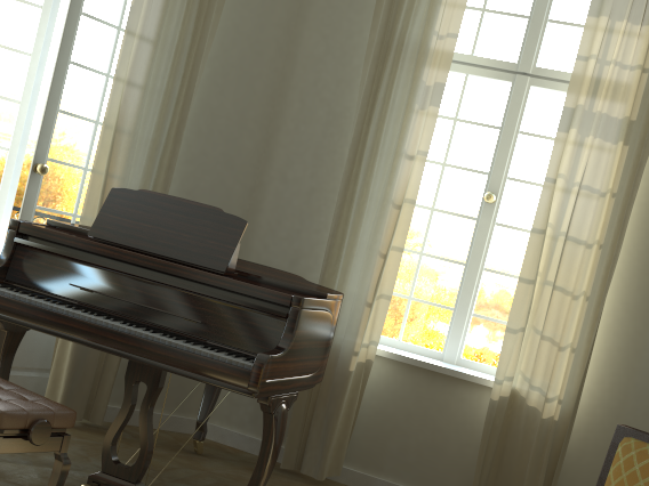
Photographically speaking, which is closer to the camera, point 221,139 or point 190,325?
point 190,325

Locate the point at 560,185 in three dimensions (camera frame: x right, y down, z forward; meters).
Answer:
(1.34, -0.32, 5.75)

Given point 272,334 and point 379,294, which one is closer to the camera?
point 272,334

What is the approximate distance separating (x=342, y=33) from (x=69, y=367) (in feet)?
8.60

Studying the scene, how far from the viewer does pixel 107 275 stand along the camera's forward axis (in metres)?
4.55

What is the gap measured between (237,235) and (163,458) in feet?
5.87

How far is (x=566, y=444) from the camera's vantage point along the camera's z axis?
5583 millimetres

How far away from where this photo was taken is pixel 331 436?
19.3 ft

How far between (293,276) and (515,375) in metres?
1.44

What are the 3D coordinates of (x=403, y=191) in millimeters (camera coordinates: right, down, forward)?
(460, -299, 5885)

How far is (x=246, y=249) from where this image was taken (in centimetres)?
646

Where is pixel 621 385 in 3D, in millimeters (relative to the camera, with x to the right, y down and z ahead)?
(1666, 800, 5643)

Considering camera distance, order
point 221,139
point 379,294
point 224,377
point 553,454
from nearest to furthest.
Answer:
point 224,377 < point 553,454 < point 379,294 < point 221,139

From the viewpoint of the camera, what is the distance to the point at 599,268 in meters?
5.57

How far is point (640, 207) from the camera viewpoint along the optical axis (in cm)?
569

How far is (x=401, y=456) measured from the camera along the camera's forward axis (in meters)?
6.02

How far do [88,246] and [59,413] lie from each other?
3.46 ft

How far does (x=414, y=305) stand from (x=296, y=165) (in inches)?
45.2

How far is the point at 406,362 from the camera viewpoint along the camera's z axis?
6.01 metres

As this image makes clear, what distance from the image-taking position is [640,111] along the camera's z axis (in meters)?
5.57

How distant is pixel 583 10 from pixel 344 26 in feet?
4.77

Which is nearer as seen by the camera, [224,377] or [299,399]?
[224,377]

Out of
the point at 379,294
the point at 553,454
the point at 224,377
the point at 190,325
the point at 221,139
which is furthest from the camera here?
the point at 221,139
